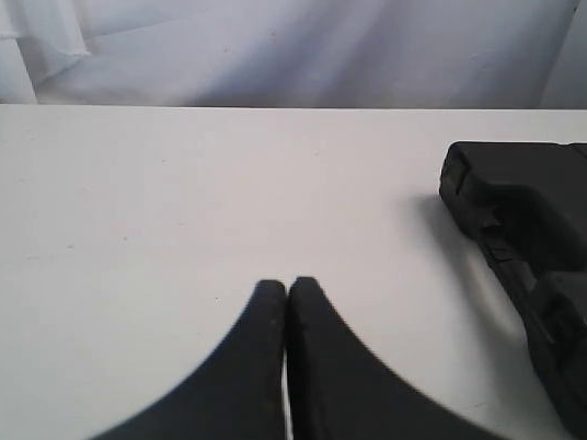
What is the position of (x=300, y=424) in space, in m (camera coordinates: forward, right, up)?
(0.090, 0.001, -0.033)

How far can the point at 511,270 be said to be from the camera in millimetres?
367

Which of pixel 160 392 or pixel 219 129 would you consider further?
pixel 219 129

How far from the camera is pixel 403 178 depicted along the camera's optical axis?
543mm

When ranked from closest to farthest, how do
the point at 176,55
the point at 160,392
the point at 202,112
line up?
1. the point at 160,392
2. the point at 202,112
3. the point at 176,55

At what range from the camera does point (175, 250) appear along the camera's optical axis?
43.8cm

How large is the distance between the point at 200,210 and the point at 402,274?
18.7cm

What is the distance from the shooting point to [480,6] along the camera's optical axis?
80.1 cm

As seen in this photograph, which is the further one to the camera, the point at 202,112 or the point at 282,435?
the point at 202,112

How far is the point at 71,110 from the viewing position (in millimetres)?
667

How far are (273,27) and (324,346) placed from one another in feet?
2.492

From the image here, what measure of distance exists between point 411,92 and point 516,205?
48.9cm

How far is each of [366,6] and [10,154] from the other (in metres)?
0.524

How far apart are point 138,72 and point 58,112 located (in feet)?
0.613

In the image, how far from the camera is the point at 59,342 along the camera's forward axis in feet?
1.167

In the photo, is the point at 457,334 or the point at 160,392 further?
the point at 457,334

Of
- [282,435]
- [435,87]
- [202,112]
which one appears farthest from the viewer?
[435,87]

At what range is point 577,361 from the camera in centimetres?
29.7

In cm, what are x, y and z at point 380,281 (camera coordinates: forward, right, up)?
(41.2, 6.6, -4.7)

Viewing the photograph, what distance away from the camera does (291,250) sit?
1.448 feet

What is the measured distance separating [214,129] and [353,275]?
296 millimetres

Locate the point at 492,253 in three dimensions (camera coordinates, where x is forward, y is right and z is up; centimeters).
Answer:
(38.9, 14.1, -2.3)

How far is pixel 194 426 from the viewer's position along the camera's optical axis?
62mm
